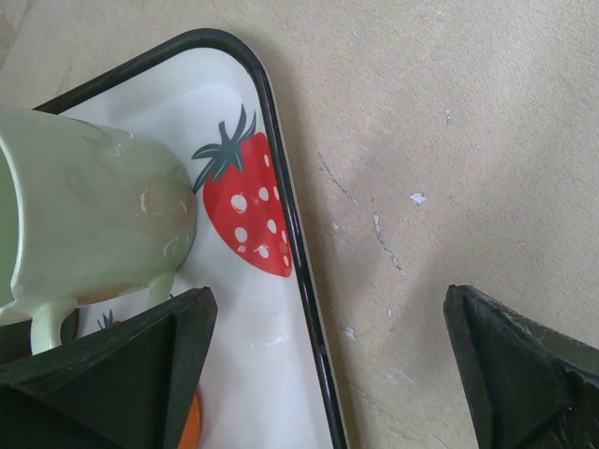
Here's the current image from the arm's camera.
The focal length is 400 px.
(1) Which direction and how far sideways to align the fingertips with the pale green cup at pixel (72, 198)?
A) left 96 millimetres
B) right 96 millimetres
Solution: A
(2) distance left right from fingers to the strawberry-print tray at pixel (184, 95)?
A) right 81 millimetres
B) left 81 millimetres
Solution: B
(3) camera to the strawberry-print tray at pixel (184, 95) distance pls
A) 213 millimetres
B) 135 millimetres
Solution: A
